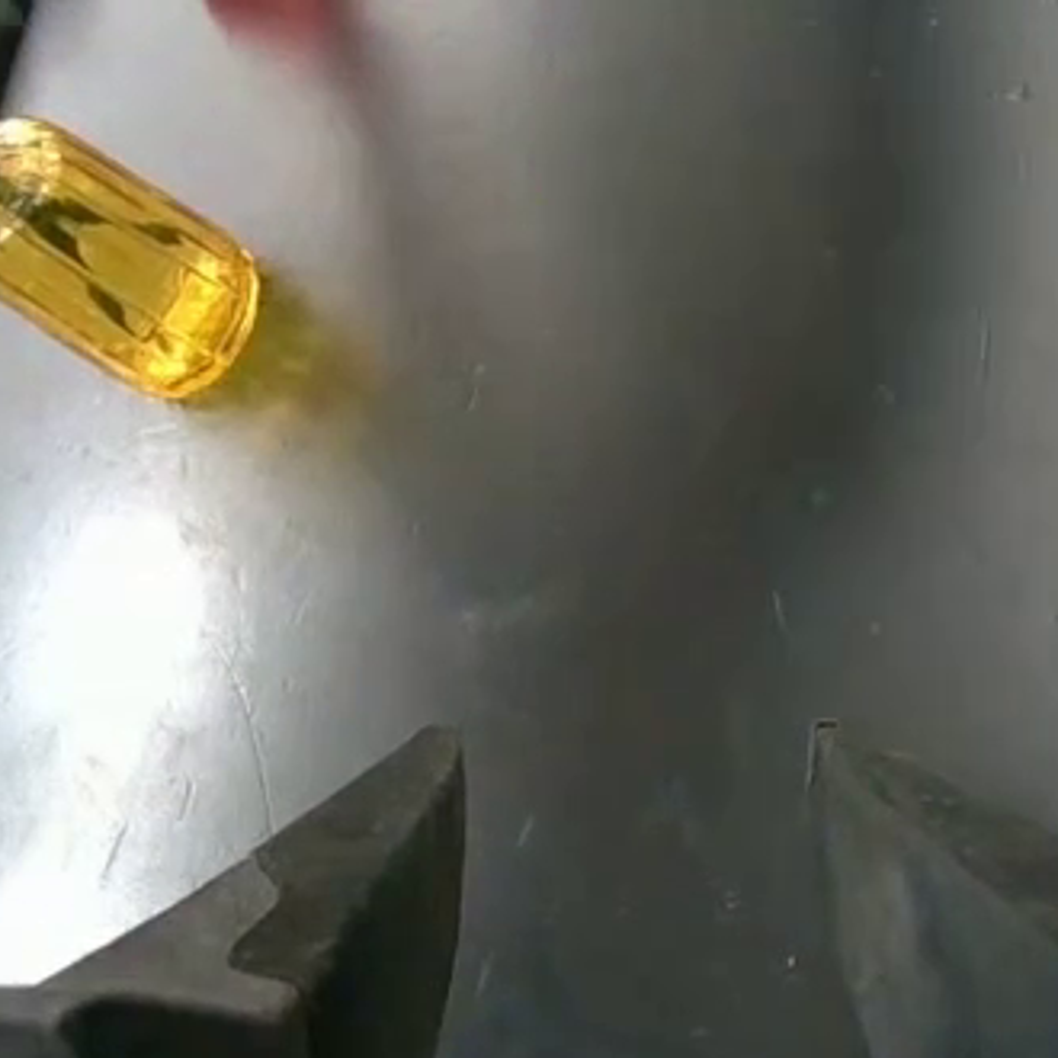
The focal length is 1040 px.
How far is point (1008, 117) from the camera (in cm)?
26.5
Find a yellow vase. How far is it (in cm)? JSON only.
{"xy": [68, 238], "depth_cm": 31.6}
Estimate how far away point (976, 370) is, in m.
0.253
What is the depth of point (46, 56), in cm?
48.7
